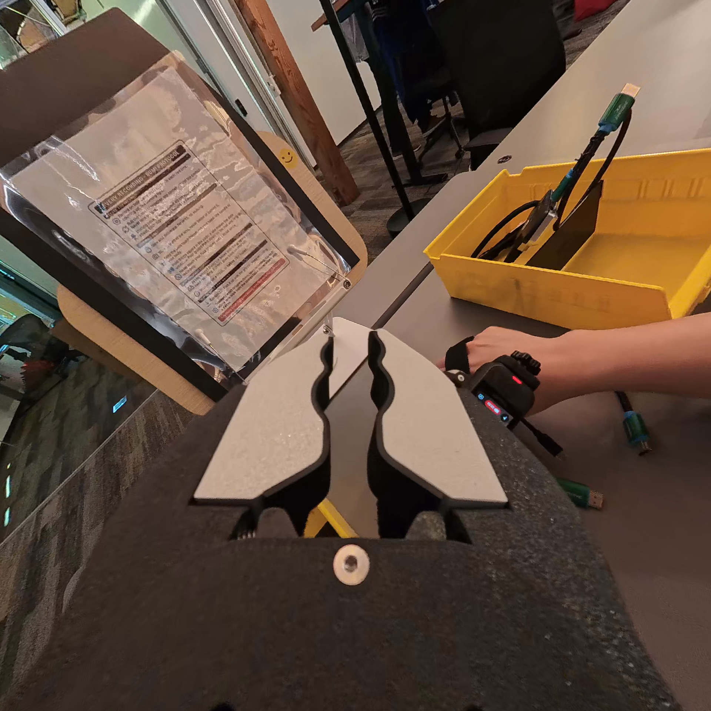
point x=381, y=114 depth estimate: 459 cm
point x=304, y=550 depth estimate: 5 cm
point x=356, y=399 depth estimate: 48 cm
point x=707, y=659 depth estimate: 20 cm
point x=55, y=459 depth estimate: 273 cm
